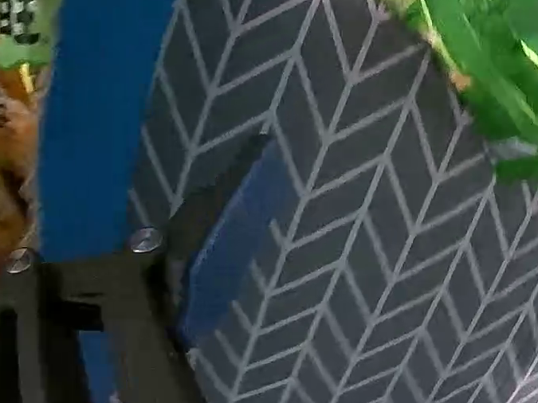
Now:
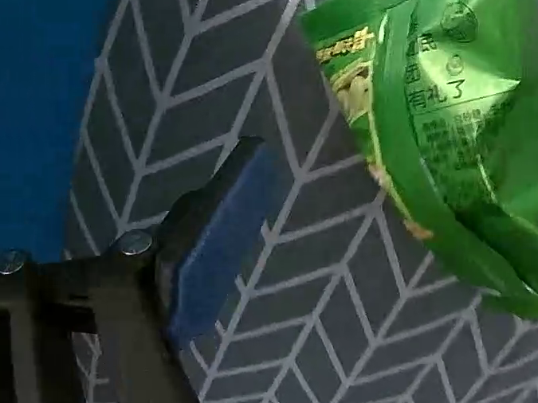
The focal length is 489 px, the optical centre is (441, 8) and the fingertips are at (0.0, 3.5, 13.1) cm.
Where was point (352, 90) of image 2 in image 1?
out of view
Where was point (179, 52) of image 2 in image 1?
out of view
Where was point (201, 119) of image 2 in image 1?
[268, 40]
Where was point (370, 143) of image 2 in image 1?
[422, 16]
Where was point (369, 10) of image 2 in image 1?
out of view
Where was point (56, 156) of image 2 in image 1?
[134, 97]
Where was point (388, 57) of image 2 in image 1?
out of view
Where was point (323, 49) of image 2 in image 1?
out of view
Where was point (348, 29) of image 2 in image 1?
out of view
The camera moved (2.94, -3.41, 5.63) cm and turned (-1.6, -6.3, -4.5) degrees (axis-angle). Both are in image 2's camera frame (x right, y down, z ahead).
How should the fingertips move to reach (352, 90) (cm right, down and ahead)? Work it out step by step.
Same point in image 1: out of view, so can't triangulate
Depth ≈ 12.2 cm
Right of the camera = (x − centre x) × depth ÷ focal length = (352 − 441) × 12.2 ÷ 489 = -2.2 cm
Down from the camera = (y − centre y) × depth ÷ focal length = (90 − 8) × 12.2 ÷ 489 = 2.0 cm
From the fingertips = (right, down, depth) − fingertips = (-2.2, 2.0, 12.2) − (0.0, 3.5, 13.1) = (-2.2, -1.5, -0.9) cm
Would closing now pinch that exact spot? maybe
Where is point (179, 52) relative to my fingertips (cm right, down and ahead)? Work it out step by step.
Same point in image 1: out of view, so can't triangulate
Depth ≈ 14.3 cm
Right of the camera ≈ -8.5 cm
Down from the camera ≈ 1.5 cm
From the fingertips = (right, down, depth) − fingertips = (-8.5, 1.5, 14.3) − (0.0, 3.5, 13.1) = (-8.5, -2.0, 1.2) cm
Would closing now pinch that exact spot? no
